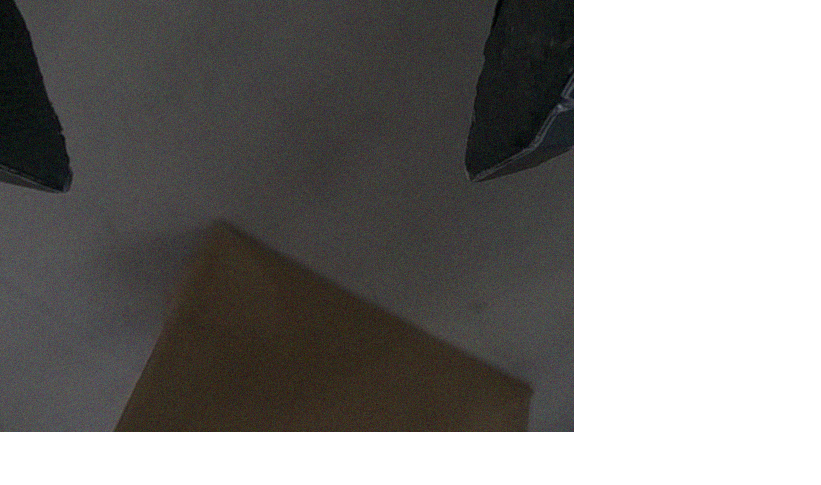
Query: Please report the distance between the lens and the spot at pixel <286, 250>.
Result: ~10.4 in
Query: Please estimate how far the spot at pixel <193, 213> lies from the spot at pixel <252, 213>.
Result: ~1.1 in
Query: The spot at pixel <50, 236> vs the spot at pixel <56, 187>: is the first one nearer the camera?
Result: nope
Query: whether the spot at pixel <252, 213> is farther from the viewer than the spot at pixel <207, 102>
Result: yep
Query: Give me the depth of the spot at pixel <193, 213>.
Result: ~10.1 in
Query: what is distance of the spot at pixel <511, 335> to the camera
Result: ~10.9 in
